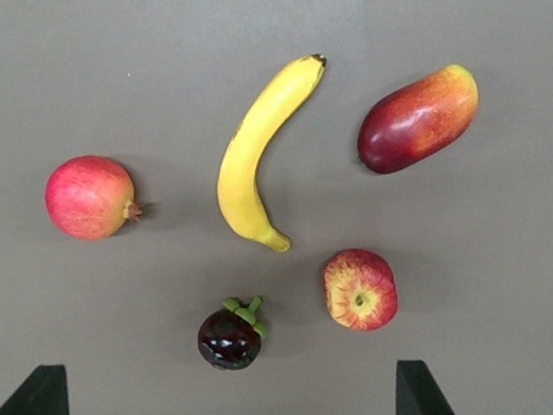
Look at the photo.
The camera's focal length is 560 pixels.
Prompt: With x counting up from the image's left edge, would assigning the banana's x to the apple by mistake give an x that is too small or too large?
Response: Too small.

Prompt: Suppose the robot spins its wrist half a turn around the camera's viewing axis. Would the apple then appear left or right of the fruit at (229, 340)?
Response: Left.

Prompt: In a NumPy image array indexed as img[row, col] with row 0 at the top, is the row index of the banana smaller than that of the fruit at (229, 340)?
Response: Yes.

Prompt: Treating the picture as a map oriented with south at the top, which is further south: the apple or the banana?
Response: The banana.

